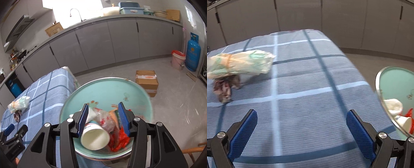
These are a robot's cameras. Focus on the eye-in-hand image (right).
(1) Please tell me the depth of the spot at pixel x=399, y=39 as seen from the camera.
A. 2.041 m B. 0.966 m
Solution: B
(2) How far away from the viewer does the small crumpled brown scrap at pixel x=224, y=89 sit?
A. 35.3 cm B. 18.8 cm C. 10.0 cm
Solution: B
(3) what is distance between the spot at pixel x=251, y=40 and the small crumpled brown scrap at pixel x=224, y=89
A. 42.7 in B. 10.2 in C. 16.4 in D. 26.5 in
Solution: B
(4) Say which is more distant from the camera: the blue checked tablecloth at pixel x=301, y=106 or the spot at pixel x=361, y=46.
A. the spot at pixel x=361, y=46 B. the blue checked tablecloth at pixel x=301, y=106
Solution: A
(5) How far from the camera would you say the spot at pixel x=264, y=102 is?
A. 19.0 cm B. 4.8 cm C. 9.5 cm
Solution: A
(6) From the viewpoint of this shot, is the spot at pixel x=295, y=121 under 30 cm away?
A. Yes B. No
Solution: A
